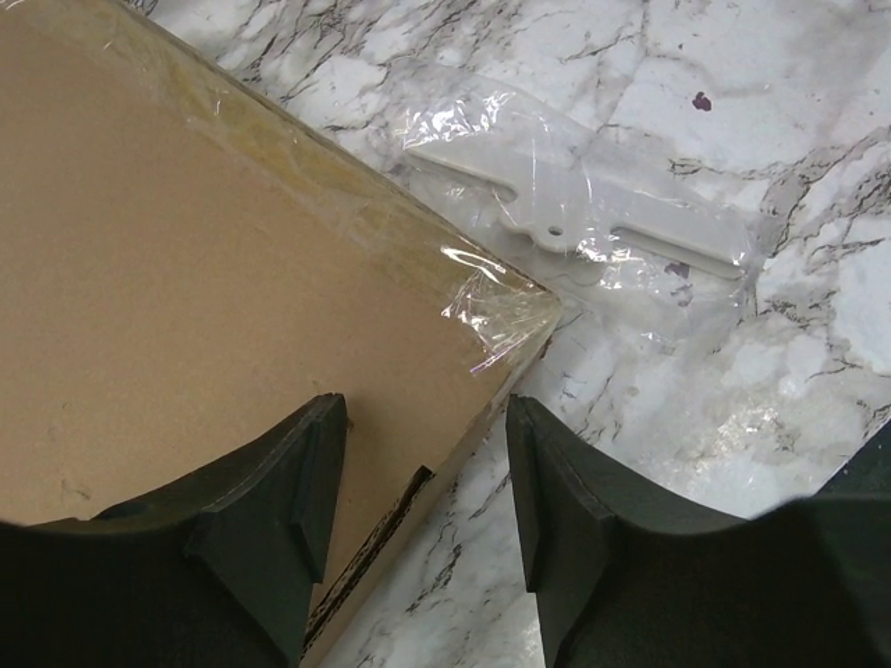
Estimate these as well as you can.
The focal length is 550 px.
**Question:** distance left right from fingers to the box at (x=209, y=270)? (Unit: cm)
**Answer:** 6.9 to the left

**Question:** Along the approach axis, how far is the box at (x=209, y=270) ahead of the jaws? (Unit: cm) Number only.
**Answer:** 4.5

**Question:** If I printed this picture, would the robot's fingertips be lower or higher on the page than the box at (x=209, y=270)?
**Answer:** lower

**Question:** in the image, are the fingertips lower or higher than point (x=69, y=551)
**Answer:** higher

